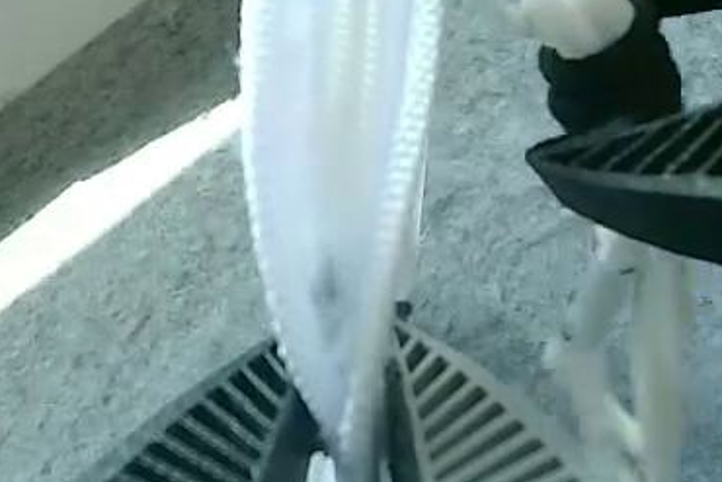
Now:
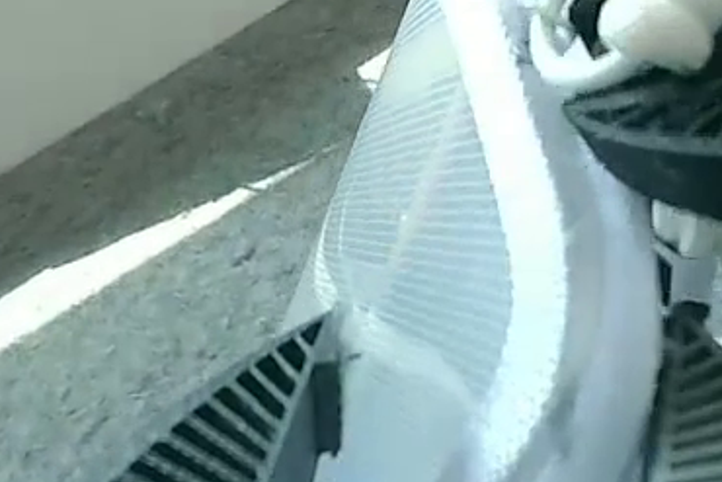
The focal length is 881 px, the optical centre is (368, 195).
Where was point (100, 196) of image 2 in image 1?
[119, 106]
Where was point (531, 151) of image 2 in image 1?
moved
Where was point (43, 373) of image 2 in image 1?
[85, 281]
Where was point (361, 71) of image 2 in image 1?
out of view
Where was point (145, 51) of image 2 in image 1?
out of view
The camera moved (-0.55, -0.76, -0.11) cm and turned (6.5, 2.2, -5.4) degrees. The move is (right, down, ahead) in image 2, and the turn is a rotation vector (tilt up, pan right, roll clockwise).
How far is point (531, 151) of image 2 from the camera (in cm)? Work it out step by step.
In image 1: it moved, so can't triangulate
Estimated depth ~ 11.9 cm
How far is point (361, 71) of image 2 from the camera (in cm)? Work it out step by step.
In image 1: out of view, so can't triangulate
Estimated depth ~ 49.3 cm
